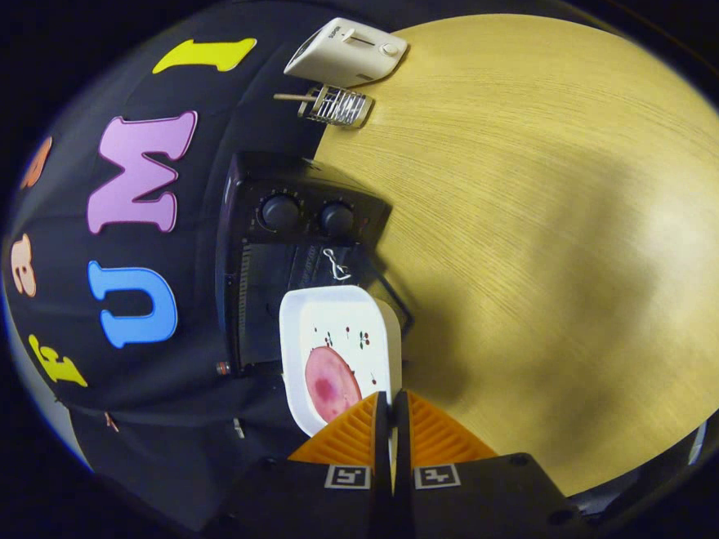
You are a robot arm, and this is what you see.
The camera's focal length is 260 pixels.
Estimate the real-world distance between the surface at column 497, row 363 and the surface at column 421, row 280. Roughly 13.1 cm
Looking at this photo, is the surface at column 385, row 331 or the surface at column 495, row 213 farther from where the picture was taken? The surface at column 495, row 213
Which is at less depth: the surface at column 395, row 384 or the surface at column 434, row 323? The surface at column 395, row 384
